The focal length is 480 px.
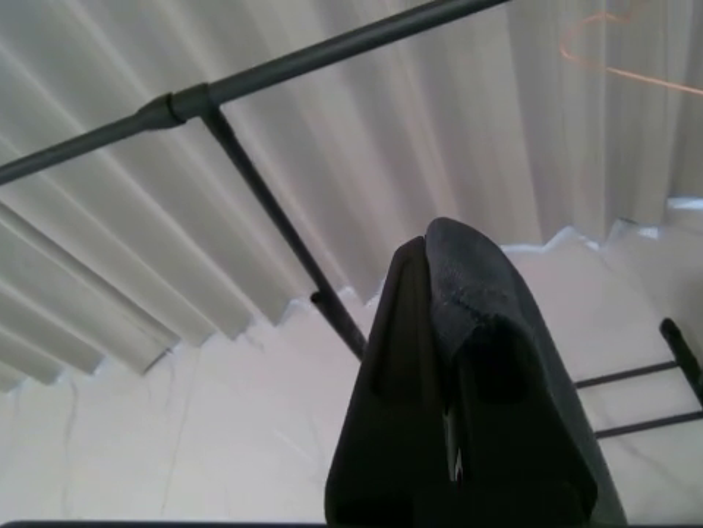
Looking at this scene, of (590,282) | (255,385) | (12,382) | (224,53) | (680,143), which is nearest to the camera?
(224,53)

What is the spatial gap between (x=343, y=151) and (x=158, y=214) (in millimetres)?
559

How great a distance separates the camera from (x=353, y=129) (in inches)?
49.10

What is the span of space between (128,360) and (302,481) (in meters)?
0.877

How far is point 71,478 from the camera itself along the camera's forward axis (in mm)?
1725

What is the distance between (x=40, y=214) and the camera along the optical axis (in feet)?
4.574

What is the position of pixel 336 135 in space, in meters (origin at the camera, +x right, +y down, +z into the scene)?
(-0.036, -0.338, 1.267)

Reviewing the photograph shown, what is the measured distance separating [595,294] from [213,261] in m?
1.200

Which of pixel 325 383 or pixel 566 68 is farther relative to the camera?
pixel 325 383

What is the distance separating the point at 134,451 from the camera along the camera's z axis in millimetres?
1695

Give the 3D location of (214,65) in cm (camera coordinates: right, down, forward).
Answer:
(-30.3, -44.5, 109.5)

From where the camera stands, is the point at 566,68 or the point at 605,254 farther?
the point at 605,254

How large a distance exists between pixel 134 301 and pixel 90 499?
2.198 feet

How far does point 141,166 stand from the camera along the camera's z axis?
129.1cm

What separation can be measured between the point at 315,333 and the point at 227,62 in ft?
3.092

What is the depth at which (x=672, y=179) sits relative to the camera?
1370 millimetres

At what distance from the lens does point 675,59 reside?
105.3 cm

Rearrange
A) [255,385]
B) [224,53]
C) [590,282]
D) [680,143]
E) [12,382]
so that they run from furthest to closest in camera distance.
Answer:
[12,382] → [255,385] → [590,282] → [680,143] → [224,53]

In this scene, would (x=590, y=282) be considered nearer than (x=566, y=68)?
No

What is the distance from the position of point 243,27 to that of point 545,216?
1024mm

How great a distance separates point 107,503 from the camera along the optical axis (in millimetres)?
1606

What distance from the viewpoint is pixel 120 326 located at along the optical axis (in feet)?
5.885

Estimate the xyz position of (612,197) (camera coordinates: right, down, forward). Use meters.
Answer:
(0.800, -0.204, 1.392)
